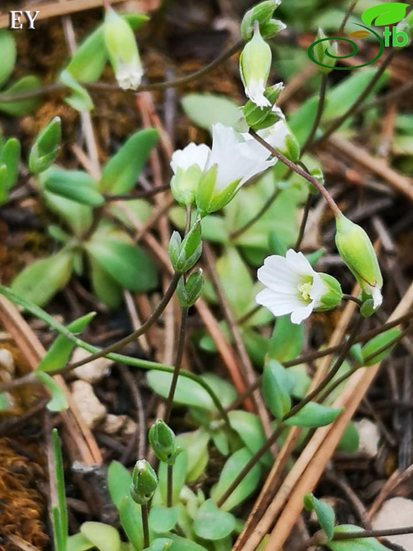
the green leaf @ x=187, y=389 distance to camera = 7 in.
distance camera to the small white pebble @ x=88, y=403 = 7 in.
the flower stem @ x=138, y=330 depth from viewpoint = 6 in.
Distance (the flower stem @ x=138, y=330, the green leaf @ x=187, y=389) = 1 in.
